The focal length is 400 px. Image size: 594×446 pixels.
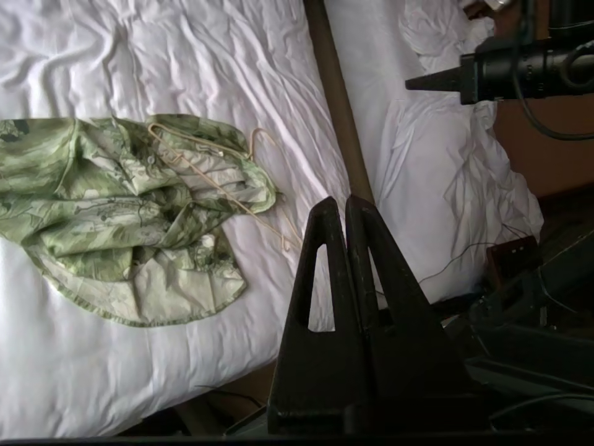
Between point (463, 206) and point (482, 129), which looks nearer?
point (463, 206)

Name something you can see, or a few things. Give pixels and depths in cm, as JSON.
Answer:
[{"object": "shirt", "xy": [94, 211], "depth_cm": 54.6}]

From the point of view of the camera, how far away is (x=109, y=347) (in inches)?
21.98

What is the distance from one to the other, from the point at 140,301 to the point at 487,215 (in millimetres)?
1469

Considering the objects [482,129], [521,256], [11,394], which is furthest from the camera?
[482,129]

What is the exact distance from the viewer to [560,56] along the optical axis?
1.187 feet

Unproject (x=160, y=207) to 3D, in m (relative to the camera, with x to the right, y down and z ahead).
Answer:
(-0.207, -0.024, 0.613)

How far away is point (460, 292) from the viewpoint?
1.57 metres

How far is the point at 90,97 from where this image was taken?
0.65 m

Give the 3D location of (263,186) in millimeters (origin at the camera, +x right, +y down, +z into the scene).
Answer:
(-66, -74, 817)

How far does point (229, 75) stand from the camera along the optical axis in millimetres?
888

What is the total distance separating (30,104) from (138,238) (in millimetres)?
247

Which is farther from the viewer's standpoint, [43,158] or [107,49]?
[107,49]

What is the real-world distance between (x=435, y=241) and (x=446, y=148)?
35.7cm

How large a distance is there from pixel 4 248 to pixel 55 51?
1.073 feet

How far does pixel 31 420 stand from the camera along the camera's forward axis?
48.1cm

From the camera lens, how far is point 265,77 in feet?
3.19

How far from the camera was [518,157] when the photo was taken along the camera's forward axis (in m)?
2.67
